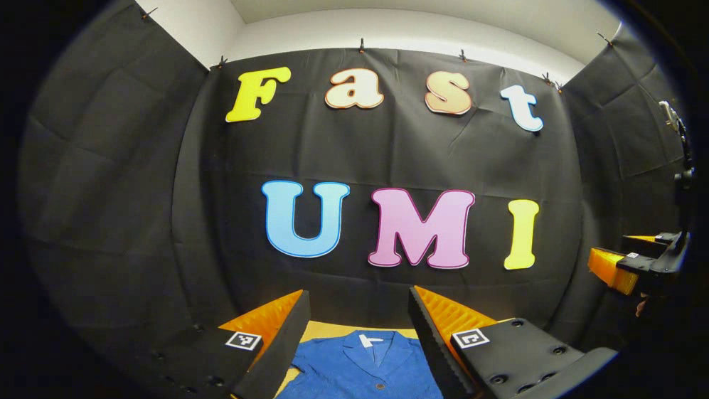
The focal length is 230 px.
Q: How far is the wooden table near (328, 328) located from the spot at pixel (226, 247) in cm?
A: 57.8
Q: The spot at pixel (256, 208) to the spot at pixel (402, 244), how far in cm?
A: 58.1
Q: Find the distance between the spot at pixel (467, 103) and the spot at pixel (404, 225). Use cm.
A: 62.9
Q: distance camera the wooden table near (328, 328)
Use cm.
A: 76.2
